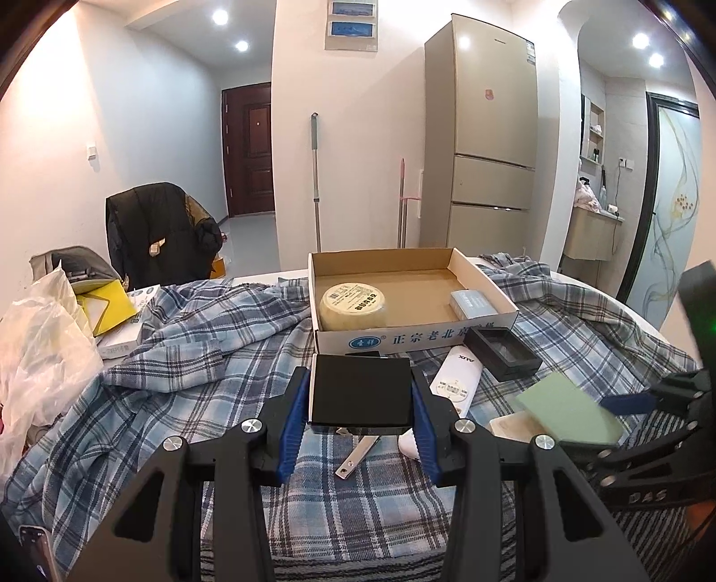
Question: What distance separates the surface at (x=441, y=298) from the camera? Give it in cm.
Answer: 37.8 centimetres.

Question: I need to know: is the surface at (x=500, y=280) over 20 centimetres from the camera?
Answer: Yes.

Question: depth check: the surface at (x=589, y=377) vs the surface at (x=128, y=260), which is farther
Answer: The surface at (x=128, y=260).

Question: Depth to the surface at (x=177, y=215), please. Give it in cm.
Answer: 110.7 centimetres.

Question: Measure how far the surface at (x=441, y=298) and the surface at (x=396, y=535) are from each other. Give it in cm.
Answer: 30.9 centimetres.

